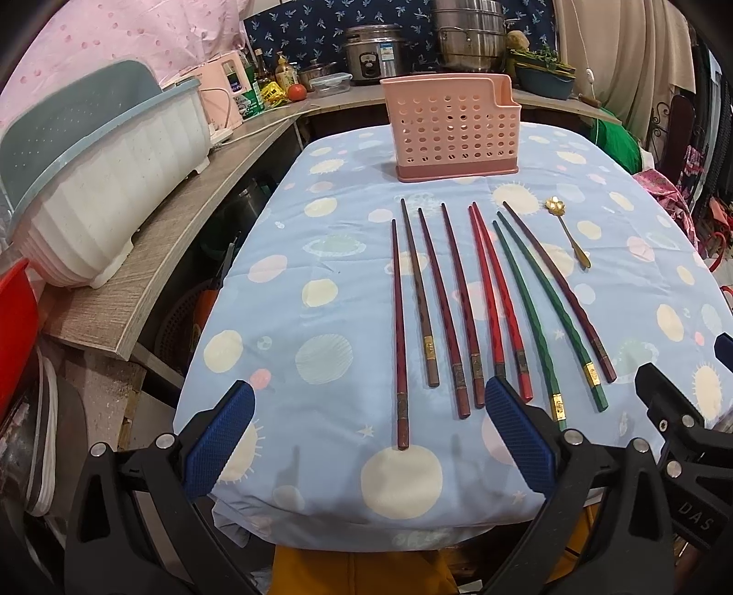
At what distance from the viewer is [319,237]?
1.058ft

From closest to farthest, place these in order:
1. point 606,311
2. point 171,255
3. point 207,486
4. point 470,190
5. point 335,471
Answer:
1. point 207,486
2. point 335,471
3. point 606,311
4. point 171,255
5. point 470,190

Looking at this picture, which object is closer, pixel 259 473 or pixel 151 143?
pixel 259 473

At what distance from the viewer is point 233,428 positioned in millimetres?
91

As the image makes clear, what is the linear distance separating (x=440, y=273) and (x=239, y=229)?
558mm

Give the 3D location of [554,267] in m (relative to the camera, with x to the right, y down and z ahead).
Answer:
(0.181, -0.028, 0.229)

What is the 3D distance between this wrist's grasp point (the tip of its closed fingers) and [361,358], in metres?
0.087

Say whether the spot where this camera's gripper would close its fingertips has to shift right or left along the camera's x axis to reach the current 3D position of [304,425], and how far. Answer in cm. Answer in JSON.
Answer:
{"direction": "left", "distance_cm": 4.5}

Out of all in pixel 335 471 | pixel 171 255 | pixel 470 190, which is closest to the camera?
pixel 335 471

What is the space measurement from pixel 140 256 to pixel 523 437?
407 mm

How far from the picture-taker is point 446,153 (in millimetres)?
333

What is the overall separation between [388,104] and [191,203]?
302mm

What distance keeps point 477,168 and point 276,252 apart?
296 millimetres

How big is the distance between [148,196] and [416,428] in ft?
1.435

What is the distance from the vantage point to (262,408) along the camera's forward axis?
0.201m

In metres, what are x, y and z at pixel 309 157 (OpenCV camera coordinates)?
(-0.118, -0.281, 0.512)

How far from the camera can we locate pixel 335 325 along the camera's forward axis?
9.43 inches

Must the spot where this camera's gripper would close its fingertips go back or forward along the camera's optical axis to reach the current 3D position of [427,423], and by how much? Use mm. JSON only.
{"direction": "forward", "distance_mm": 44}

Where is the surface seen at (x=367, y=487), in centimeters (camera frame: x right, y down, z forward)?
(0.0, 12.4, 15.3)

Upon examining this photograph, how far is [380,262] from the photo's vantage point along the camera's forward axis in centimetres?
27.8

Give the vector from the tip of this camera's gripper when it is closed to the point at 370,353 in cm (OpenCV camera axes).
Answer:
(0.3, 0.9, 8.7)

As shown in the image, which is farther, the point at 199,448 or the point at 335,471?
the point at 335,471

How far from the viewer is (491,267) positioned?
24.8 centimetres

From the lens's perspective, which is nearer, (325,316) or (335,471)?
(335,471)

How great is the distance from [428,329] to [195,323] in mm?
417

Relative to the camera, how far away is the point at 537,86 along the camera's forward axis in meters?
0.621

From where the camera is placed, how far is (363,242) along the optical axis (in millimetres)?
302
